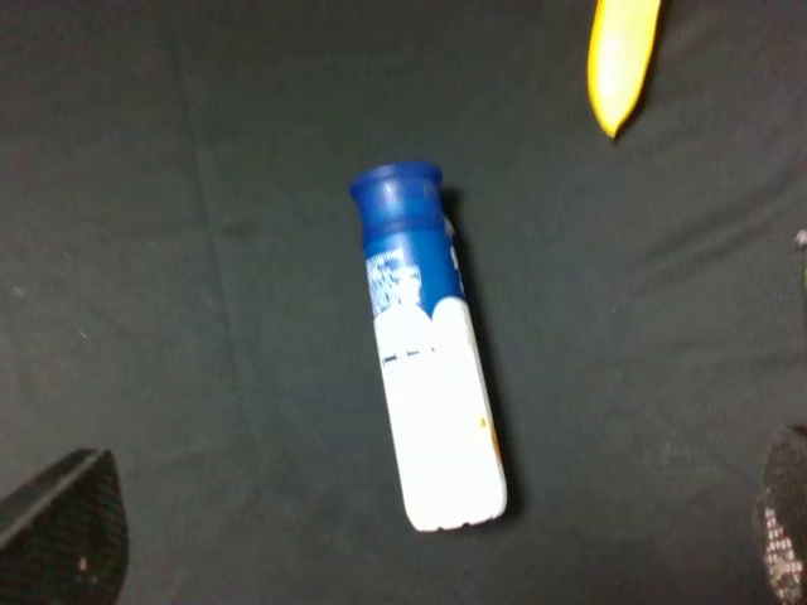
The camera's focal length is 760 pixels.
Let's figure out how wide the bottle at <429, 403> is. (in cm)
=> Best guess: 4.9 cm.
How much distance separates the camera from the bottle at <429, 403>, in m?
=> 0.364 m or so.
